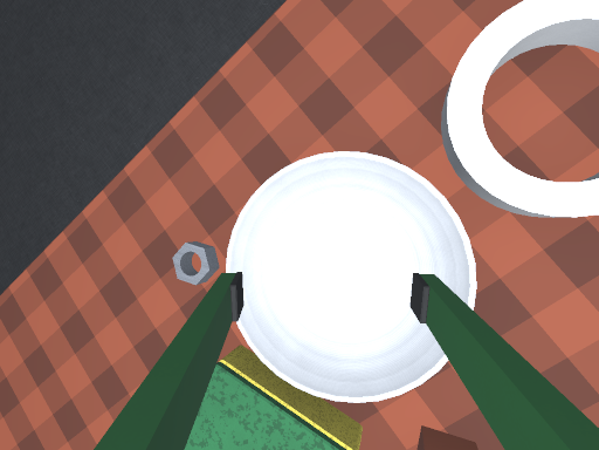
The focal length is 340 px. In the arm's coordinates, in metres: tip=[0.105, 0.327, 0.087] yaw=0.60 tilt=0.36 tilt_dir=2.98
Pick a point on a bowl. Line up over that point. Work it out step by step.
Bowl: at (346, 274)
Going straight down, the gripper lands at: (348, 268)
Offset right in the image ≈ -0.001 m
Offset up in the image ≈ -0.004 m
Image right, in the arm's axes = (cos(yaw), sin(yaw)) = (cos(0.60), sin(0.60)) = (0.825, 0.565)
Image up, in the arm's axes = (-sin(yaw), cos(yaw)) = (-0.565, 0.825)
Move = offset right · image right + offset up · image up = -0.001 · (0.825, 0.565) + (-0.004) · (-0.565, 0.825) = (0.001, -0.004) m
Target = tip + move = (0.105, 0.327) + (0.001, -0.004) = (0.106, 0.323) m
Distance to move = √(0.001² + (-0.004)²) = 0.004 m
Lined up before moving (within 0.02 m)? 0.004 < 0.02, so yes
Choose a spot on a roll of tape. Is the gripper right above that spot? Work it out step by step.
Roll of tape: at (466, 109)
Going straight down, the gripper lands at: (348, 268)
Offset right in the image ≈ 0.061 m
Offset up in the image ≈ 0.086 m
Image right, in the arm's axes = (cos(yaw), sin(yaw)) = (cos(0.60), sin(0.60)) = (0.825, 0.565)
Image up, in the arm's axes = (-sin(yaw), cos(yaw)) = (-0.565, 0.825)
Move = offset right · image right + offset up · image up = 0.061 · (0.825, 0.565) + 0.086 · (-0.565, 0.825) = (0.002, 0.105) m
Target = tip + move = (0.105, 0.327) + (0.002, 0.105) = (0.107, 0.432) m
Distance to move = √(0.002² + 0.105²) = 0.105 m
Lined up (within 0.02 m)? 0.105 ≥ 0.02, so no
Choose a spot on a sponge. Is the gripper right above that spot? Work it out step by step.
Sponge: at (266, 413)
Going straight down, the gripper lands at: (348, 268)
Offset right in the image ≈ -0.042 m
Offset up in the image ≈ -0.079 m
Image right, in the arm's axes = (cos(yaw), sin(yaw)) = (cos(0.60), sin(0.60)) = (0.825, 0.565)
Image up, in the arm's axes = (-sin(yaw), cos(yaw)) = (-0.565, 0.825)
Move = offset right · image right + offset up · image up = -0.042 · (0.825, 0.565) + (-0.079) · (-0.565, 0.825) = (0.010, -0.089) m
Target = tip + move = (0.105, 0.327) + (0.010, -0.089) = (0.115, 0.238) m
Distance to move = √(0.010² + (-0.089)²) = 0.090 m
Lined up (within 0.02 m)? 0.090 ≥ 0.02, so no
